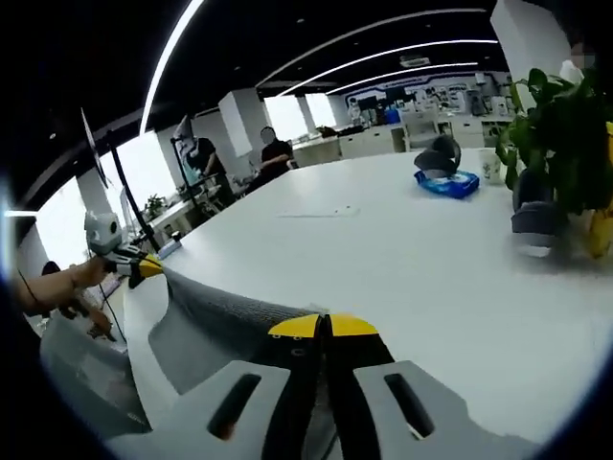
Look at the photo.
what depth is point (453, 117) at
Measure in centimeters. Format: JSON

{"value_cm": 183.1}

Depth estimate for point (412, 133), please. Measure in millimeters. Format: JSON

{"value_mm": 2194}

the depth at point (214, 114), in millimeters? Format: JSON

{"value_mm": 4150}

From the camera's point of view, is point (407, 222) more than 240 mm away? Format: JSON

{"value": true}

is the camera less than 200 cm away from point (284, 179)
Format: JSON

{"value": true}

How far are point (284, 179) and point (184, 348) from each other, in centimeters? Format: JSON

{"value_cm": 98.2}

